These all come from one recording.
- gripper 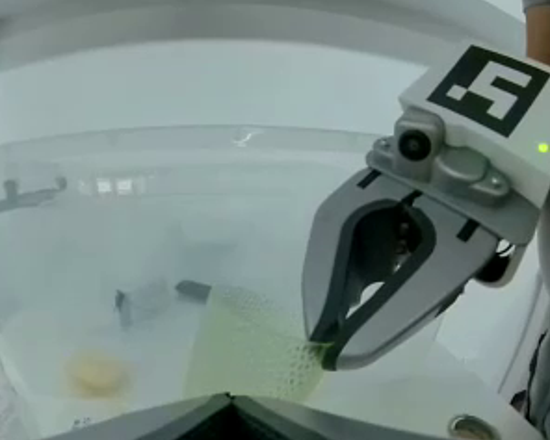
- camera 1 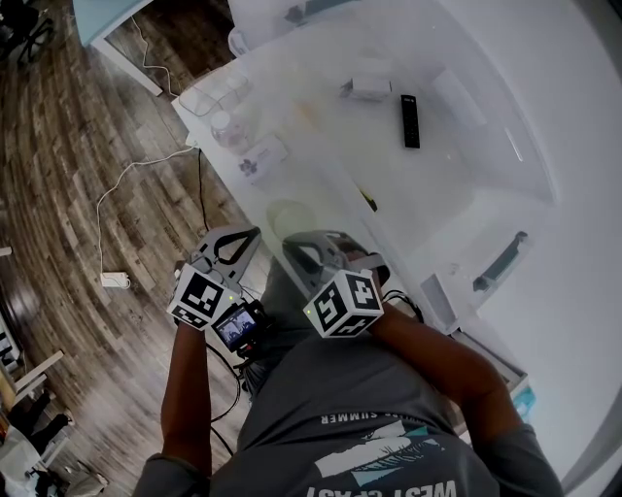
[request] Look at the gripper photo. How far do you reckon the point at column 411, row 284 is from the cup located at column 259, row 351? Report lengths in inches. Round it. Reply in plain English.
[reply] Straight line: 3 inches.
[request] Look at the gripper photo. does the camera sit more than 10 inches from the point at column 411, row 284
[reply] No.
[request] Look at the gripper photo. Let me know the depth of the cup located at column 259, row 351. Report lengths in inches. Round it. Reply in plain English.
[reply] I'd say 5 inches.
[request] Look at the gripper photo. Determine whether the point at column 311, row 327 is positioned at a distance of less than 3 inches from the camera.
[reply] No.
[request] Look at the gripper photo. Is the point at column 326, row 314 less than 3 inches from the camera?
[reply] No.
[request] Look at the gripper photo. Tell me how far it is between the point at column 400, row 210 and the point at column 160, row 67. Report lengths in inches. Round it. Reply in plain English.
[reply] They're about 25 inches apart.
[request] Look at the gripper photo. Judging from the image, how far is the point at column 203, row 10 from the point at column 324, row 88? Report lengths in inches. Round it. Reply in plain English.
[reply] Straight line: 13 inches.
